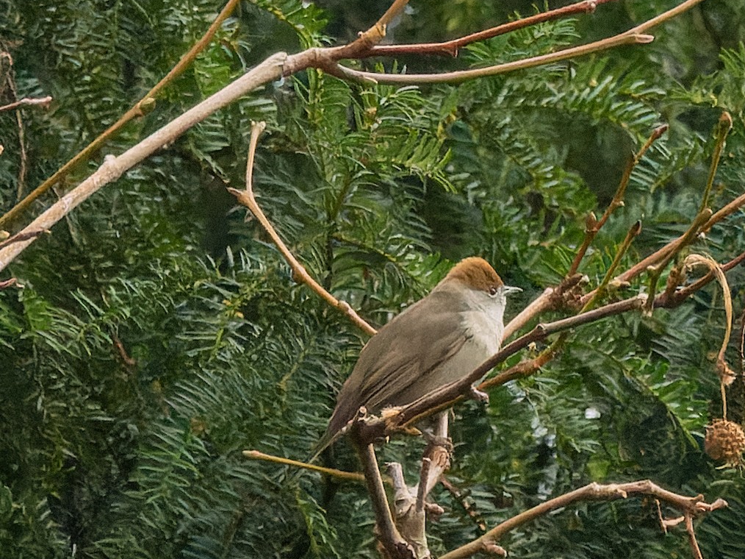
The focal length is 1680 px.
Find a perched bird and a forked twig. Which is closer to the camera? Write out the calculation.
Perched bird: pixel (427, 344), depth ≈ 94.6 cm
Forked twig: pixel (281, 245), depth ≈ 73.4 cm
Compare the depths: 73.4 < 94.6
Answer: forked twig
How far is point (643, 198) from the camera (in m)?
0.824
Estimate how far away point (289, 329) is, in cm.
76.6
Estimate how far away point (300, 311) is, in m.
0.769
